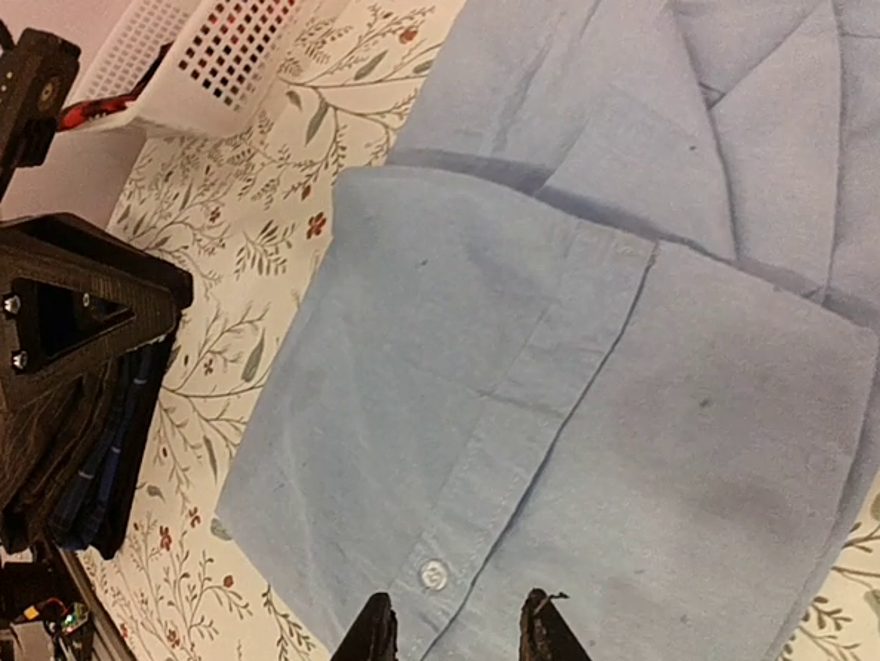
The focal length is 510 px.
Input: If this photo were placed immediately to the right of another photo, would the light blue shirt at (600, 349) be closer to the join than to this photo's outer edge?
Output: no
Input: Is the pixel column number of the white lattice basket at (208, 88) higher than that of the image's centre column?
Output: no
